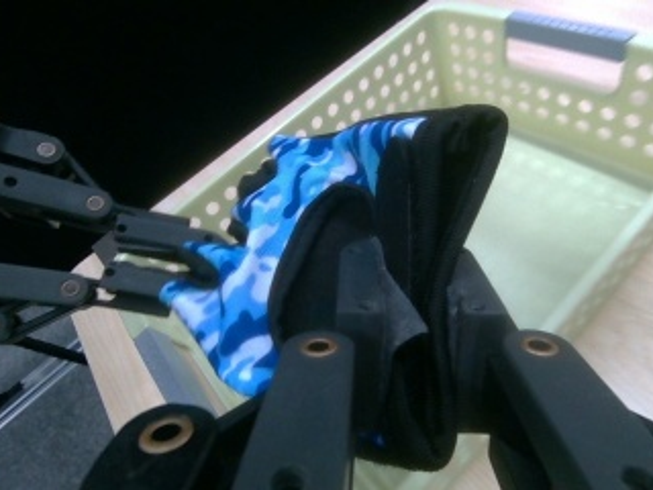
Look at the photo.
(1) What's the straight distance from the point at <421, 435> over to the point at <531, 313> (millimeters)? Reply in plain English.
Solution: The 3D distance between the point at <421, 435> and the point at <531, 313> comes to 191 millimeters.
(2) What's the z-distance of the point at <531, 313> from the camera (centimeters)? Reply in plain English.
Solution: The point at <531, 313> appears at a camera distance of 24.1 centimeters.
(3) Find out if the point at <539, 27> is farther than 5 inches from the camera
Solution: yep
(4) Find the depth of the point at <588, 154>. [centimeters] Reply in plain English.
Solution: The camera is separated from the point at <588, 154> by 28.5 centimeters.
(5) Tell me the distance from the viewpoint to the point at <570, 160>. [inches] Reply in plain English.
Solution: The point at <570, 160> has a depth from the camera of 11.4 inches.
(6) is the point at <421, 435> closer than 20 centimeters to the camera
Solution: yep
